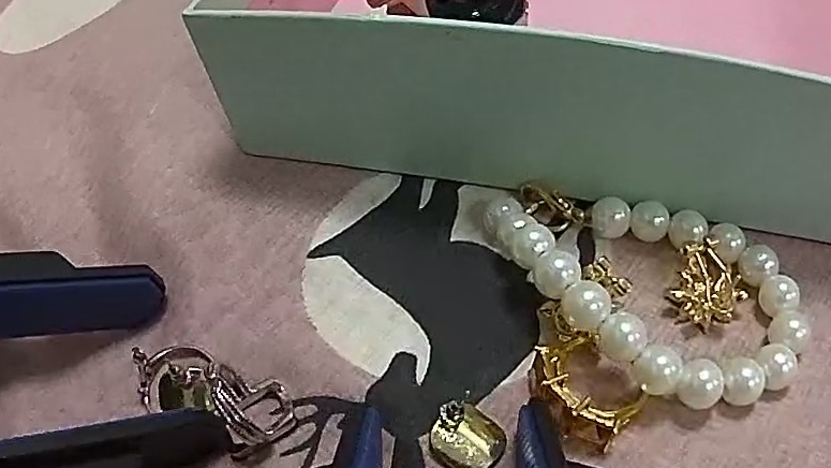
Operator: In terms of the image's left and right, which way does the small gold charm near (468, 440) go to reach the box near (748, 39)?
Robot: Right.
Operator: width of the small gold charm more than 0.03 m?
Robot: Nope.
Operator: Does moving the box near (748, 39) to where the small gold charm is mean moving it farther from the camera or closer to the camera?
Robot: Closer.
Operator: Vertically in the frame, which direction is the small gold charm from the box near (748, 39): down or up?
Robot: Down.
